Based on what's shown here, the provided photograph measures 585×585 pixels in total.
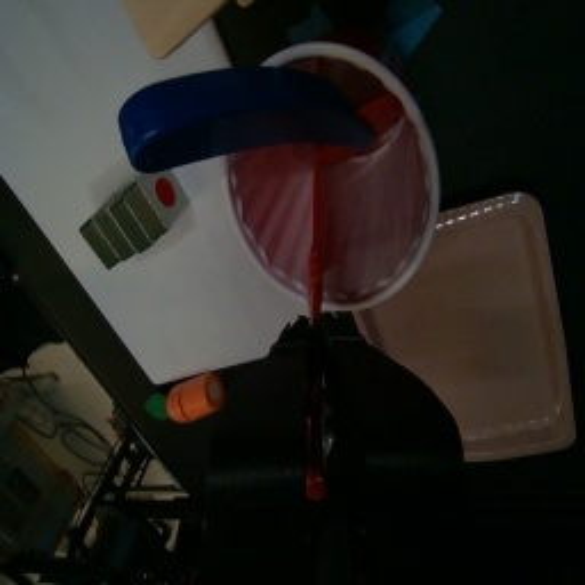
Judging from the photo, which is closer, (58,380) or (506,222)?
(506,222)

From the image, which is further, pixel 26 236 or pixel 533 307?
pixel 26 236

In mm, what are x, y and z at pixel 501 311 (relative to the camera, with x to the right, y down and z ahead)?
(172, 12, 295)

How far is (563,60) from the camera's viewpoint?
20.9 centimetres

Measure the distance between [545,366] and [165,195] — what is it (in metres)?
0.348

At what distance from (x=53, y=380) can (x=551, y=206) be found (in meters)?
2.276

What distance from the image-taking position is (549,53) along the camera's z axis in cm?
20.9

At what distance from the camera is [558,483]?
376 mm

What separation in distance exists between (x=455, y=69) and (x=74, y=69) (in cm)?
29.8

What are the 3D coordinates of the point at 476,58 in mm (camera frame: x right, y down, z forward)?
(112, -109, 219)

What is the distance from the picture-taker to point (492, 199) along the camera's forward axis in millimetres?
249

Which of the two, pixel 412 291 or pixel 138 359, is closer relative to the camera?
pixel 412 291

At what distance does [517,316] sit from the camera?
29.3cm

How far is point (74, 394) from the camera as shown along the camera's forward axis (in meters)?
1.943

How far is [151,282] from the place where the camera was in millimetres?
394

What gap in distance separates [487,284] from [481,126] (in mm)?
97

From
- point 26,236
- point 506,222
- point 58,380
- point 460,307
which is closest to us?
point 506,222

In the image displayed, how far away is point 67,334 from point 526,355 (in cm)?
54.5

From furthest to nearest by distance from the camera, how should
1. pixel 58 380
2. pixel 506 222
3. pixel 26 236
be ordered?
pixel 58 380 > pixel 26 236 > pixel 506 222

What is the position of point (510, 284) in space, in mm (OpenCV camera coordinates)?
(171, -5, 281)

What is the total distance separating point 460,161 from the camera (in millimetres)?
250

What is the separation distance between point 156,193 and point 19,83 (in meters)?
0.156

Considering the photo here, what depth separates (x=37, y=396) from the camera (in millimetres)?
2072
